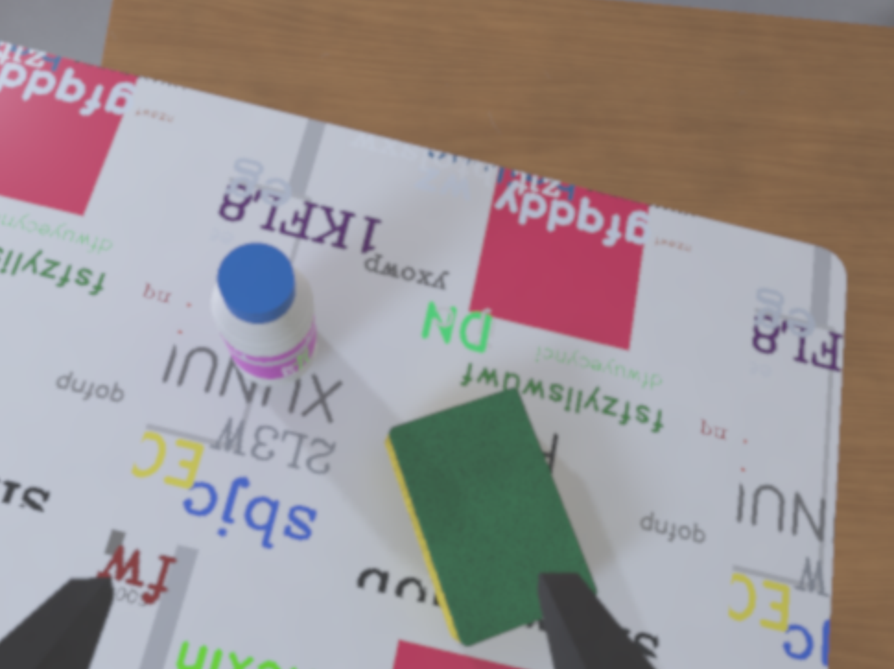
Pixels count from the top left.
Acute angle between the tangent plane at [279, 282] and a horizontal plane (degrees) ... 0 deg
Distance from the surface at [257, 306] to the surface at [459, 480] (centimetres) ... 12.2 cm
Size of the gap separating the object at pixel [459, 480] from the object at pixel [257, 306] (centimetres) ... 5.3 cm
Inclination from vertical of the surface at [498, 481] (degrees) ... 90 deg
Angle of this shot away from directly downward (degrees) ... 20 deg
